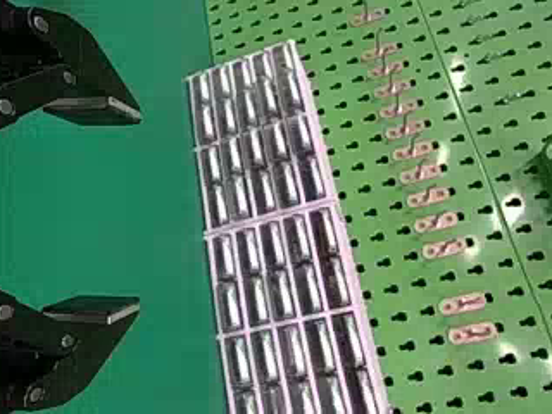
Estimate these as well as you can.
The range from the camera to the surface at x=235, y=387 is 55 centimetres.
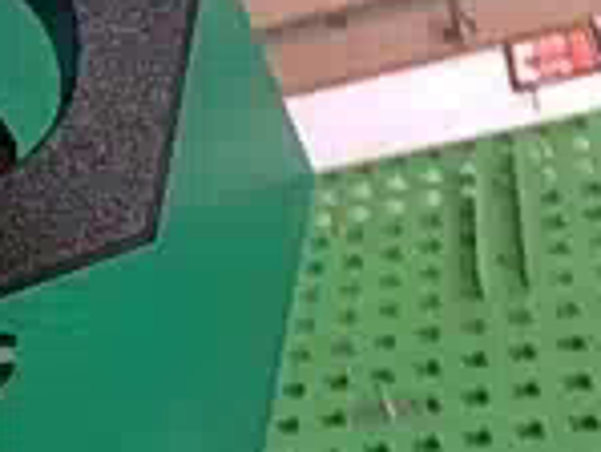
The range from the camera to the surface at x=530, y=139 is 116 centimetres.
